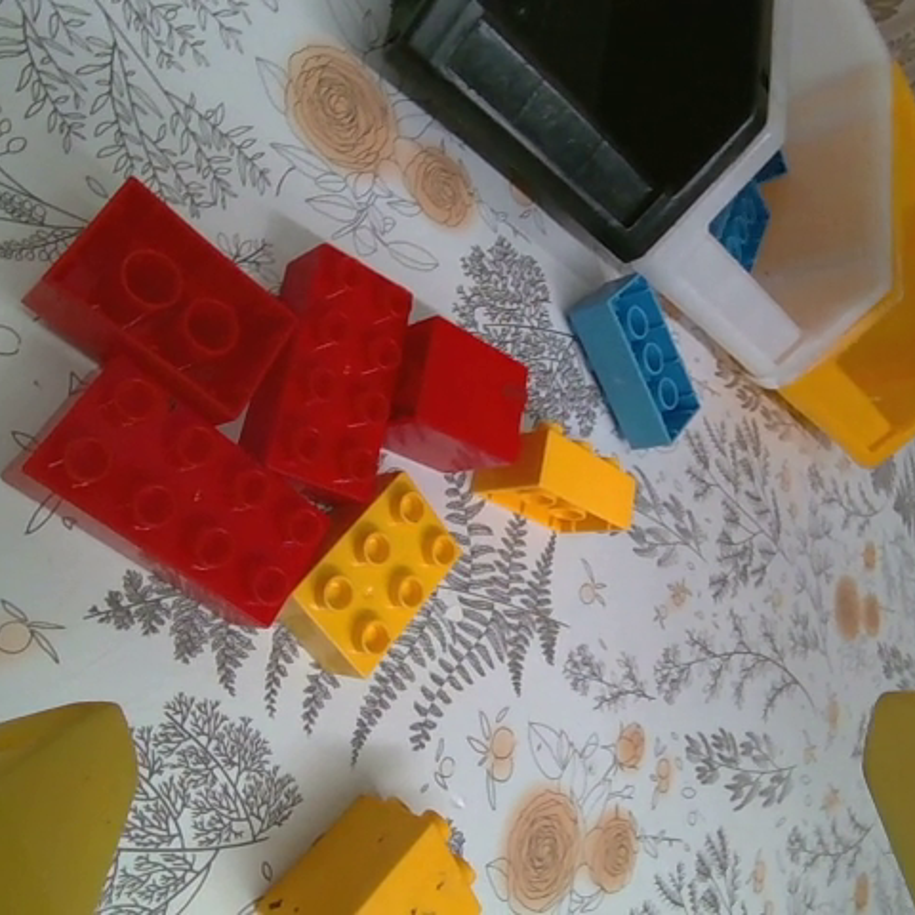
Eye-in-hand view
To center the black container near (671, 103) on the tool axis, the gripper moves 6.7 centimetres right and 7.1 centimetres up.
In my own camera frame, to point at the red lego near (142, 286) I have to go up.
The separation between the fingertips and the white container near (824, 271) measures 32.2 centimetres.
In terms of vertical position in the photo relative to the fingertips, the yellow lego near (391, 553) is further up.
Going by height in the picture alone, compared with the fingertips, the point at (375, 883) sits lower.
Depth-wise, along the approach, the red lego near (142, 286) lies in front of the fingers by 9.1 centimetres.
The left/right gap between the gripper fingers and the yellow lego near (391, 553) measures 2.7 centimetres left.
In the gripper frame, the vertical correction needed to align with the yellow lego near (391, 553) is 3.8 centimetres down.
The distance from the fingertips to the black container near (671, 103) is 25.6 centimetres.
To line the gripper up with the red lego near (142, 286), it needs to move 7.7 centimetres left.
